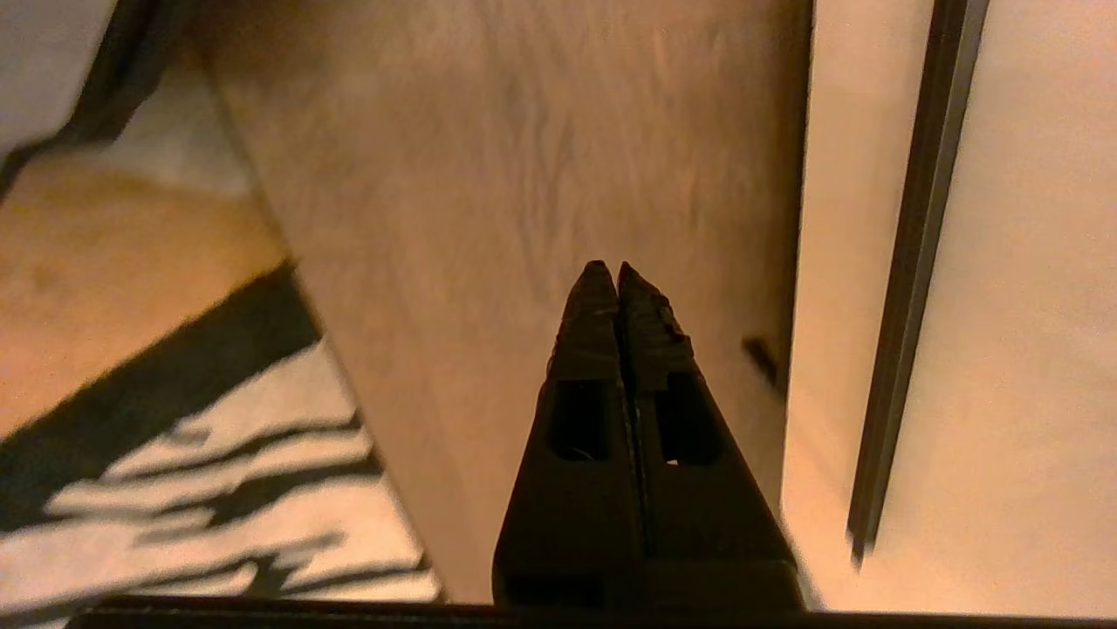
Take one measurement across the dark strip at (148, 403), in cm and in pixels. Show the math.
True size ≈ 8.1 cm
Edges: (123, 364), (165, 430)
Apparent size = √((165 − 123)² + (430 − 364)²) = 78 px
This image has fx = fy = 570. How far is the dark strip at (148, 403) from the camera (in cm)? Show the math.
Distance from the camera = focal length × true size / apparent size = 570 × 8.1 / 78 = 59.2 cm
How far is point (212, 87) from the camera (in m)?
0.45
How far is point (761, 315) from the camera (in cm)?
61.9
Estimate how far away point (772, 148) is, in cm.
52.8
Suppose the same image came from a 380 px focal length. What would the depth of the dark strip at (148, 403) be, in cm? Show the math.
Distance from the camera = focal length × true size / apparent size = 380 × 8.1 / 78 = 39.5 cm
